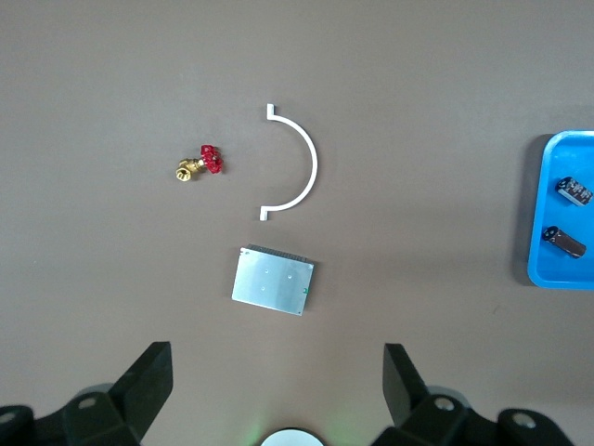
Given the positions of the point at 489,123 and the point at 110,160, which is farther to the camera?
the point at 110,160

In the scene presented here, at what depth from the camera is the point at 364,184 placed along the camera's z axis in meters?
0.632

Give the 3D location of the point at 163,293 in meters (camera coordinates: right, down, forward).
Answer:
(-0.264, 0.128, 0.694)

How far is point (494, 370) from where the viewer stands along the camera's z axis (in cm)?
67.9

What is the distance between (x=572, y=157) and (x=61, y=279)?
37.75 inches

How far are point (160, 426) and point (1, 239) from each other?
0.492 m

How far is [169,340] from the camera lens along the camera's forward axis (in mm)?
712

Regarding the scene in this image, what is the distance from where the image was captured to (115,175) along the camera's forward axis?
65.9cm

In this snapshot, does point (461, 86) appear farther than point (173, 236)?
No

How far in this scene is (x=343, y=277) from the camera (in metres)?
0.665

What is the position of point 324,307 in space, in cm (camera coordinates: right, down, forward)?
(4.6, 15.1, 67.8)

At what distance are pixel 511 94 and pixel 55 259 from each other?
882mm

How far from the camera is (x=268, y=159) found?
63.5cm

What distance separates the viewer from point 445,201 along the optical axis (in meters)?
0.629

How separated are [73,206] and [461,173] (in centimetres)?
71.1

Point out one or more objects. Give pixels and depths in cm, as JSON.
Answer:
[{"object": "table", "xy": [277, 361], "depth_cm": 70.4}]

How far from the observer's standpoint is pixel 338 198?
2.097ft
